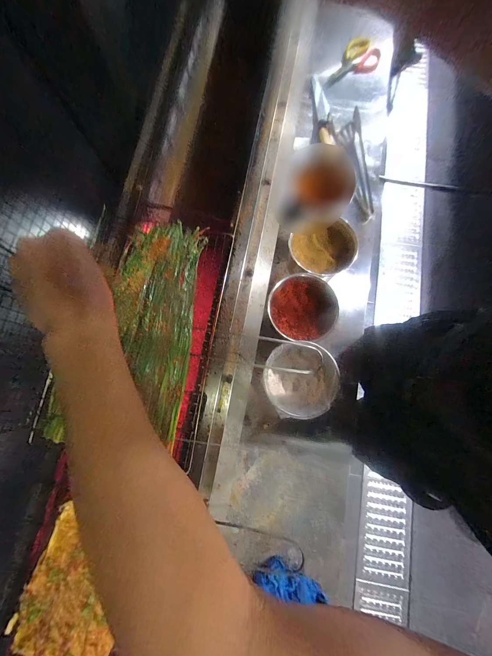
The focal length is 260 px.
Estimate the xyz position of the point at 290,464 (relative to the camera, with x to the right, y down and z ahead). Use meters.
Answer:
(0.100, 0.317, 0.592)

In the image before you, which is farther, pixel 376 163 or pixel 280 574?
pixel 376 163

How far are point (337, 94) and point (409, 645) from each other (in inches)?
44.93

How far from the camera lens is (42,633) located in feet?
1.05

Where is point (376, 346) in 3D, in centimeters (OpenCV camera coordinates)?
(31.7, 4.7, 62.9)

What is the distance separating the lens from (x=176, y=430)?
377 millimetres

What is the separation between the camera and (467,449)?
51.9 cm

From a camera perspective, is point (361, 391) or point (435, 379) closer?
point (435, 379)

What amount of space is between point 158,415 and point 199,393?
6.7cm

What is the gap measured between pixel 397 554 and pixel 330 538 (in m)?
0.13

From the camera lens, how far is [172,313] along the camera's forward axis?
41.3 centimetres

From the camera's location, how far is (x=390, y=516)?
1.656 feet

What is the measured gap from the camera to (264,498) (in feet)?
1.91

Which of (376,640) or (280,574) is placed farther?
(280,574)

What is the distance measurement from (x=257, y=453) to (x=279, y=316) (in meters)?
0.33

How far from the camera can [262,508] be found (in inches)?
22.76

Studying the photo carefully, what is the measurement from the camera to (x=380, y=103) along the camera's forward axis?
880 mm

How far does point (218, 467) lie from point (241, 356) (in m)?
0.30

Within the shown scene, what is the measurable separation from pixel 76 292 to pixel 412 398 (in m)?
0.67

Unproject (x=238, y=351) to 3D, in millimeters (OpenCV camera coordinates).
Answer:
(-15, 43, 457)

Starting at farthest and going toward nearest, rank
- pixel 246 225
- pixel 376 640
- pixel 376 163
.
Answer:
pixel 376 163 > pixel 246 225 > pixel 376 640

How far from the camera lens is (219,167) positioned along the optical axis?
0.72 metres

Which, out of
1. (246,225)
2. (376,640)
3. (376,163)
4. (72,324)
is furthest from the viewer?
(376,163)
